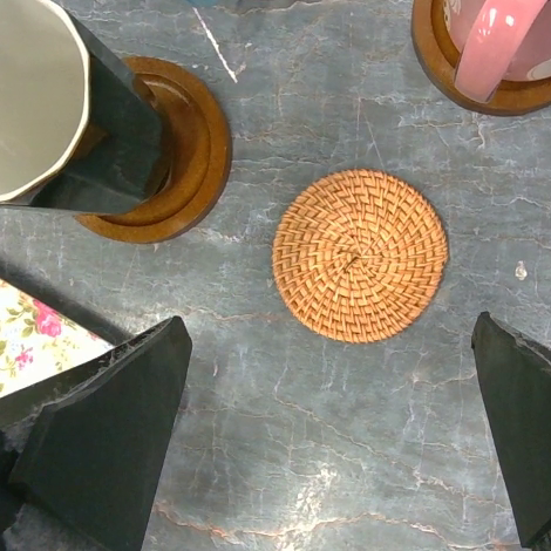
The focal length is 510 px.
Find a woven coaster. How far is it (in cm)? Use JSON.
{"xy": [360, 249], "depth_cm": 28.9}
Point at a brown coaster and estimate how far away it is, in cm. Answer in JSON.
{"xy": [522, 96], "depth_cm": 27.9}
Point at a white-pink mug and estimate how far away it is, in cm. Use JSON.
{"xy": [522, 29], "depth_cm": 17.6}
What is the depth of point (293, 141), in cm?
30.0
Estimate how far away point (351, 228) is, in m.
0.29
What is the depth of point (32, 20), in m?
0.19
